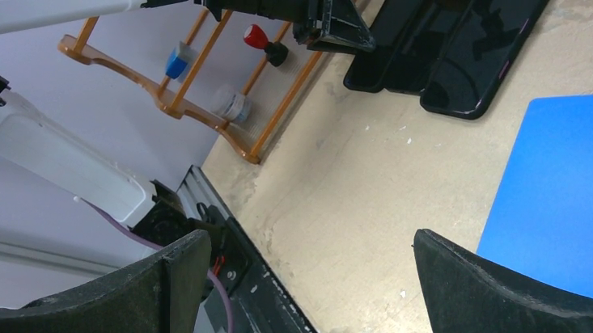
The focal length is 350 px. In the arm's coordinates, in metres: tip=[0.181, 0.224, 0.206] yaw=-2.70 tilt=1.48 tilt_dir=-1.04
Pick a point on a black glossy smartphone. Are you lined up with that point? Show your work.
Black glossy smartphone: at (472, 66)
Going straight down, the gripper lands at: (492, 312)
Gap right in the image ≈ 0.047 m (as if seen from straight overhead; perspective puts the point's pixel left of the landing spot)
Gap up in the image ≈ 0.230 m
Image right, in the arm's axes = (cos(yaw), sin(yaw)) = (cos(-2.70), sin(-2.70)) = (-0.904, -0.427)
Image up, in the arm's axes = (-sin(yaw), cos(yaw)) = (0.427, -0.904)
Move = gap right × image right + gap up × image up = 0.047 × (-0.904, -0.427) + 0.230 × (0.427, -0.904) = (0.056, -0.228) m
Target = tip + move = (0.181, 0.224) + (0.056, -0.228) = (0.237, -0.004) m
Length of the move = √(0.056² + (-0.228)²) = 0.235 m
Lined up (within 0.02 m)? 0.235 ≥ 0.02, so no
